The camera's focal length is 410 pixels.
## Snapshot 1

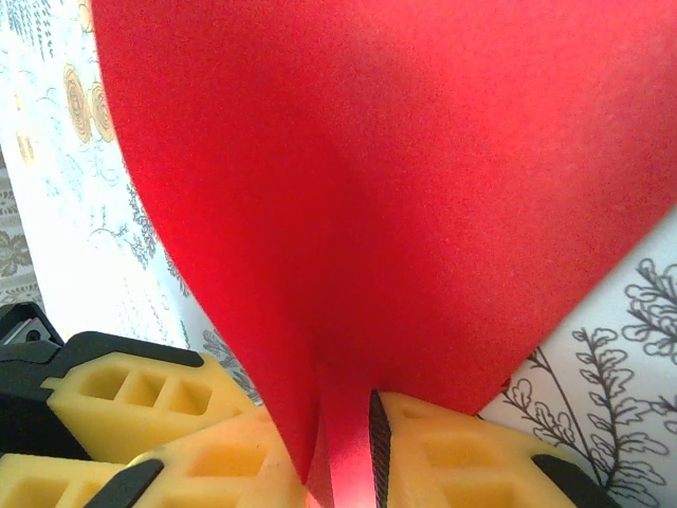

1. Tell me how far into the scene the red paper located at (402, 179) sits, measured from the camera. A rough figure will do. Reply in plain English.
Seen from the camera, the red paper located at (402, 179) lies at a depth of 7 cm.
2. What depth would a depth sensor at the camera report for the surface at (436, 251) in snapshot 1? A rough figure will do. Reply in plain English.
The estimated depth of the surface at (436, 251) in snapshot 1 from the camera is 7 cm.
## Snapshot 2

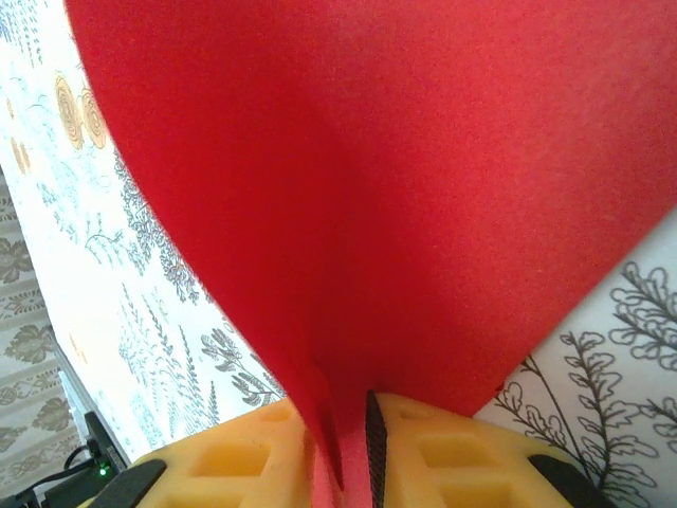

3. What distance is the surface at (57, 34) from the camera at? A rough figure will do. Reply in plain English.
The camera is separated from the surface at (57, 34) by 19 cm.
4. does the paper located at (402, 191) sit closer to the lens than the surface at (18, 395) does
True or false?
True.
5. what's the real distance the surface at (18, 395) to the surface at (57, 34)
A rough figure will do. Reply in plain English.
The direct distance between the surface at (18, 395) and the surface at (57, 34) works out to 67 cm.
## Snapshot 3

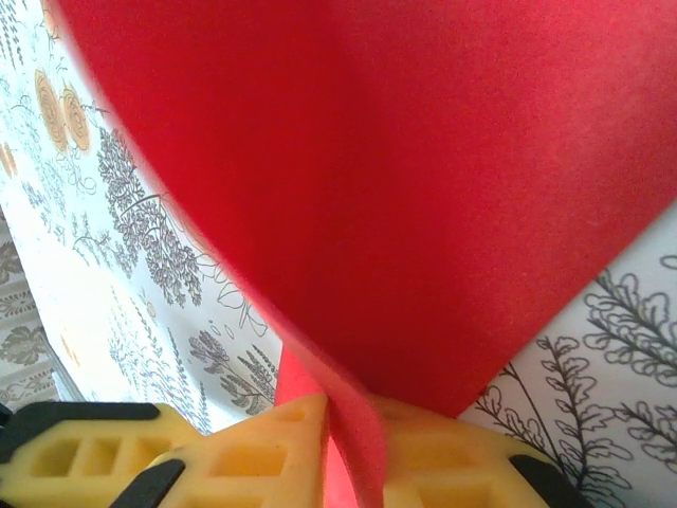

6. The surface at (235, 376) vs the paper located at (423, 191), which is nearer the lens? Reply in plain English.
Between the surface at (235, 376) and the paper located at (423, 191), the one closer to the camera is the paper located at (423, 191).
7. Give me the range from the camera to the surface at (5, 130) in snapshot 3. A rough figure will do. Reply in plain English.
The distance between the lens and the surface at (5, 130) in snapshot 3 is 31 cm.
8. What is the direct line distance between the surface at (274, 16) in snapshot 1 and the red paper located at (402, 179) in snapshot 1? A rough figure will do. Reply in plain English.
The vector from the surface at (274, 16) in snapshot 1 to the red paper located at (402, 179) in snapshot 1 has a length of 3 cm.
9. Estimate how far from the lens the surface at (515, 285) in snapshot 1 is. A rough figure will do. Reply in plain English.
Relative to the camera, the surface at (515, 285) in snapshot 1 sits at a depth of 6 cm.
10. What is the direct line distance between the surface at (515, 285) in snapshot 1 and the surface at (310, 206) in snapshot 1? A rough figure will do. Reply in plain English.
The real-world distance between the surface at (515, 285) in snapshot 1 and the surface at (310, 206) in snapshot 1 is approximately 4 cm.
